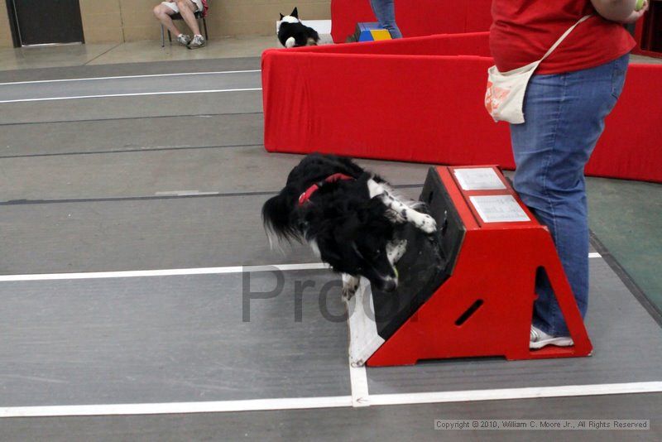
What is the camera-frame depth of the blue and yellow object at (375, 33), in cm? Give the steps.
Opposite edges: (354, 34), (389, 32)
Actual size across the view ≈ 36.2 cm
Size in pixels = sqrt((389 - 354)^2 + (34 - 32)^2) = 35 px
Focal length ≈ 580 px
Depth = focal length * actual size / size in pixels = 580 * 36.2 / 35 = 599.9 cm
